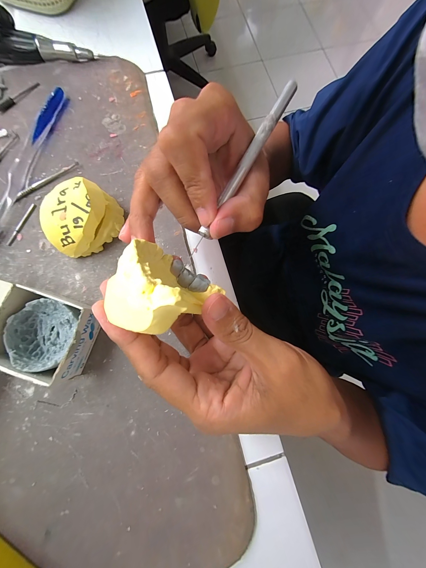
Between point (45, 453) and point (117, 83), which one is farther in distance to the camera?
point (117, 83)

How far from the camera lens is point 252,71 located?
126.7 cm

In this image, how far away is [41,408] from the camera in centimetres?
15.8

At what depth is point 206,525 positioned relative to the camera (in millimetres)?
146

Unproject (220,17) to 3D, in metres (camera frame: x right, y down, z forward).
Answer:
(0.046, -1.802, 1.431)

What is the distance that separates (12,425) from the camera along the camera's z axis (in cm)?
15.5

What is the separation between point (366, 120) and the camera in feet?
0.734

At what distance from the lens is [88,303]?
0.582 feet

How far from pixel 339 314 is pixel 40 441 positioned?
1.075 feet

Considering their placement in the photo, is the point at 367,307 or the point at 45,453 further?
the point at 367,307

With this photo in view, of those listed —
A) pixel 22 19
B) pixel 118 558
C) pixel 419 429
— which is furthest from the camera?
pixel 22 19

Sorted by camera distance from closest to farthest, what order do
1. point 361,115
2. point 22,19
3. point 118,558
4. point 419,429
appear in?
point 118,558
point 419,429
point 361,115
point 22,19

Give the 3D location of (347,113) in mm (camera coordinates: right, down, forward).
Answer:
(146, -186, 231)

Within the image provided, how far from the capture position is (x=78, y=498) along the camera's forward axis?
0.484 feet

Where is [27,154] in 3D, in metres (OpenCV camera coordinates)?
(-0.179, -0.124, 0.198)

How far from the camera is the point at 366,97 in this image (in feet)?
0.697

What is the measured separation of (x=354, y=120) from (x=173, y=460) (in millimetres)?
368

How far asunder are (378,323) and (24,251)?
35.0cm

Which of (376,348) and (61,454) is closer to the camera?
(61,454)

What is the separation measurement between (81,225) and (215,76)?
1610 mm

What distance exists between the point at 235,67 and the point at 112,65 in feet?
4.768

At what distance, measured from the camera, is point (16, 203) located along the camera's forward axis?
192mm

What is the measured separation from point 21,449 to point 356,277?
34.1 cm
